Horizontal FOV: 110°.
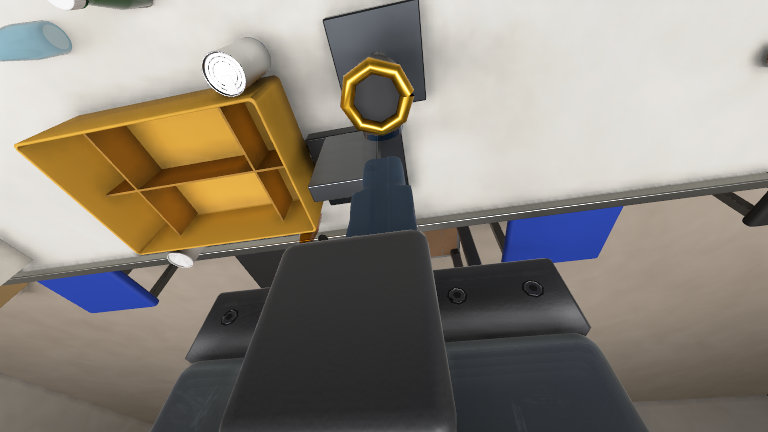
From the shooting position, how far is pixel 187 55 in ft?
1.454

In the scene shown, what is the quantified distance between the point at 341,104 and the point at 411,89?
7.7 cm

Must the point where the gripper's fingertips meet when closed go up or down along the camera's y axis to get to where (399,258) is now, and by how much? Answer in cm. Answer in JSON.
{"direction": "down", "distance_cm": 2.9}

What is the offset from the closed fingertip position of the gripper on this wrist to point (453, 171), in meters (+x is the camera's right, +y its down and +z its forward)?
(0.148, -0.074, 0.431)

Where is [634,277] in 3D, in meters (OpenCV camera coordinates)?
(1.951, 0.479, 2.126)

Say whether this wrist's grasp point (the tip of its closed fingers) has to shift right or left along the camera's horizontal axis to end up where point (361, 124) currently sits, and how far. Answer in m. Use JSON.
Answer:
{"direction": "left", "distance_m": 0.027}

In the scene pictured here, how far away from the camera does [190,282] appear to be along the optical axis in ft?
7.074

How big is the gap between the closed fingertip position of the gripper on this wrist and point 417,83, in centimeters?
35.5

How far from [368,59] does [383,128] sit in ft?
0.234

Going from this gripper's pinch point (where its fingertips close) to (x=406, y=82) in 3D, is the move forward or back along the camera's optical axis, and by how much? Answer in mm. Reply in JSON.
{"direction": "forward", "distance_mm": 127}

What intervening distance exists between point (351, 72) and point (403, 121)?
0.075 m

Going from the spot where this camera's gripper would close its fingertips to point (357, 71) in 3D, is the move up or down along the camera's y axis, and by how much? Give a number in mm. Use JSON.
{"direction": "up", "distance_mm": 125}

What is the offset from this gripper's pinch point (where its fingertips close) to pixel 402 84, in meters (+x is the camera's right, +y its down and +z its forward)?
(0.018, -0.115, 0.127)

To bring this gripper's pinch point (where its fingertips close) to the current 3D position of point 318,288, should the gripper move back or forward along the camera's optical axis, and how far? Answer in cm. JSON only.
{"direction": "back", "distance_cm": 10.8}

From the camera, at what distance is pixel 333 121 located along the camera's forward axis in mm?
515

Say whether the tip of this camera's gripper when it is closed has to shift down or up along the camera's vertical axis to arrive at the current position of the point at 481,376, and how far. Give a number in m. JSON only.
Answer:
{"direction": "down", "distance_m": 0.052}

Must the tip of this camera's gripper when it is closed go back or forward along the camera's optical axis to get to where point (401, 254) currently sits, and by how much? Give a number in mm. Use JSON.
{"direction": "back", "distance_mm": 105}

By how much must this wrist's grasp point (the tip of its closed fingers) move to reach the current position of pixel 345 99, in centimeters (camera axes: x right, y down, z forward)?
(-4.3, -10.4, 13.6)

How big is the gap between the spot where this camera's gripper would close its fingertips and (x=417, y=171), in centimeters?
44.3

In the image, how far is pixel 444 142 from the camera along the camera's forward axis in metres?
0.544
